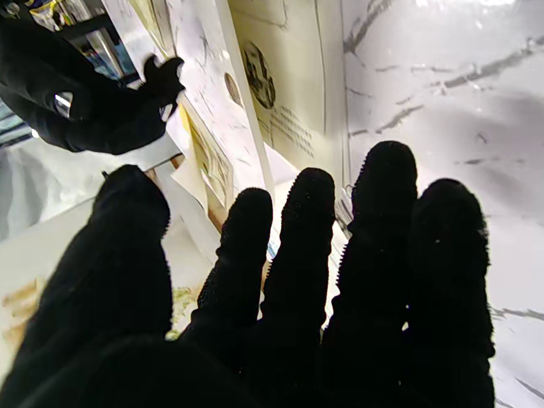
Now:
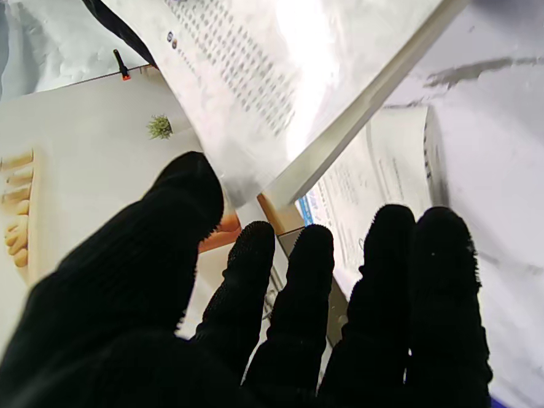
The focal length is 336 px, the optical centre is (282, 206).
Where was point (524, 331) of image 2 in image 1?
hidden
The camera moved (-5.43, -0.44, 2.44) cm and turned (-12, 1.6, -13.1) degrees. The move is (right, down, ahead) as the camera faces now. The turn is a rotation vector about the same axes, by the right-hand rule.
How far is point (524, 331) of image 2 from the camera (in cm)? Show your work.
Match in image 1: hidden, so can't triangulate
Depth ≈ 18.4 cm
